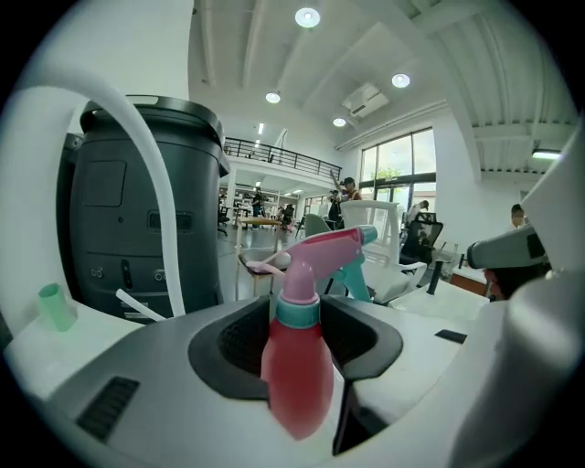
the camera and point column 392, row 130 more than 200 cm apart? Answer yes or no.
Yes.

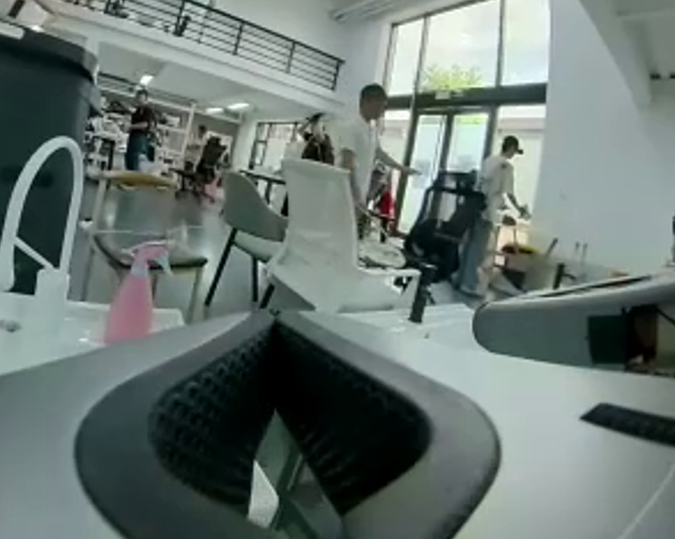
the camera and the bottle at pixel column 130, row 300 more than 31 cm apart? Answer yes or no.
Yes.

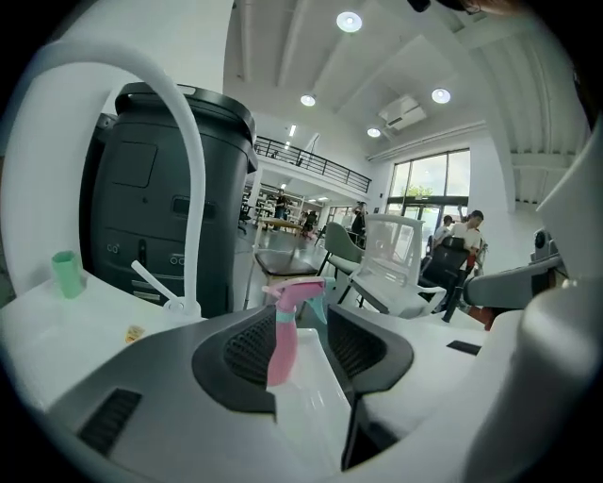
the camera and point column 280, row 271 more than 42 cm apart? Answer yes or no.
Yes.

